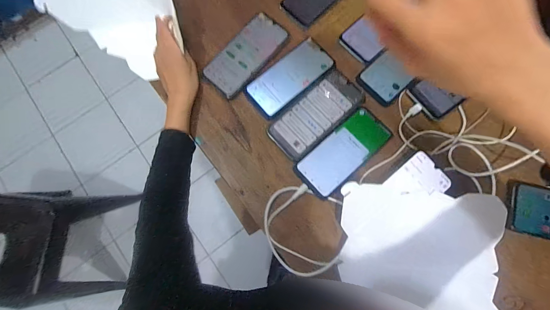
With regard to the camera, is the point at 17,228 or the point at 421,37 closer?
the point at 421,37

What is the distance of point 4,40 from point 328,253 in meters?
1.694

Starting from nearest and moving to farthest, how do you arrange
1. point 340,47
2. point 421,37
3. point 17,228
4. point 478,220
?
point 421,37 < point 478,220 < point 340,47 < point 17,228

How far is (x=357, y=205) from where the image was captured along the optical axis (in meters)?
0.427

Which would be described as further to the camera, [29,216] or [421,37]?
[29,216]

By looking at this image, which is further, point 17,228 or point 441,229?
point 17,228

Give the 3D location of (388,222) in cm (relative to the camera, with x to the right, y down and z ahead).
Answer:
(17.5, 10.3, 43.5)

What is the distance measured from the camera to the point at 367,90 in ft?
1.628

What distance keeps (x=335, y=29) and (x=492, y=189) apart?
37.7 centimetres

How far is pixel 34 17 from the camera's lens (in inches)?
51.13

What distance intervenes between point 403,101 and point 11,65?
1691 mm

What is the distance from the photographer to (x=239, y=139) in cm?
49.6

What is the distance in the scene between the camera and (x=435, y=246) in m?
0.434

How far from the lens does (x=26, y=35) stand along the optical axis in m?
1.301

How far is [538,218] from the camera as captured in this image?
1.384 ft

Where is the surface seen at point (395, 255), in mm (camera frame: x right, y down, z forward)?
(185, 155, 436)

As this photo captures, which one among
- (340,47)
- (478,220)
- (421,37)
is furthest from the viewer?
(340,47)

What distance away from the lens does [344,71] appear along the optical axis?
1.658ft

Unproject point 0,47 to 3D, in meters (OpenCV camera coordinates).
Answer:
(-1.222, -0.478, 1.259)

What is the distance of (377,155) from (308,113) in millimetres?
136

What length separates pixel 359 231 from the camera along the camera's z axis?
430mm

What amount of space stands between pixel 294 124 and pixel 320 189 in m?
0.120

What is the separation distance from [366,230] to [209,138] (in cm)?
30.1
